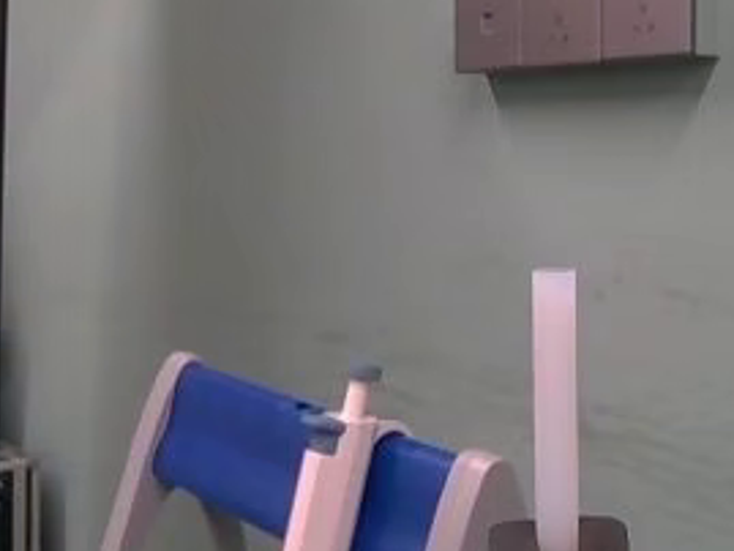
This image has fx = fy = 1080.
Q1. Depth reading at the point at (77, 6)?
[A] 2.78 m [B] 1.67 m [C] 1.00 m [D] 4.65 m
A1. B

Q2. Measure how far the point at (615, 475) and the point at (446, 205) are from each other.
[A] 0.15 m [B] 0.21 m [C] 0.30 m [D] 0.43 m
A2. C

Q3. Compared with the point at (615, 475), is the point at (233, 88) closer to the camera?
[A] No [B] Yes
A3. A

Q4. Quick one: the point at (446, 205) or the point at (170, 64), which is farther out from the camera?
[A] the point at (446, 205) [B] the point at (170, 64)
A4. B

Q5. need distance the point at (192, 312) to the point at (506, 383)
[A] 1.96 m [B] 1.05 m [C] 0.56 m
A5. C

Q6. how far away is the point at (506, 383) from the camera in this shot
[A] 0.99 m [B] 4.58 m [C] 2.12 m
A6. A

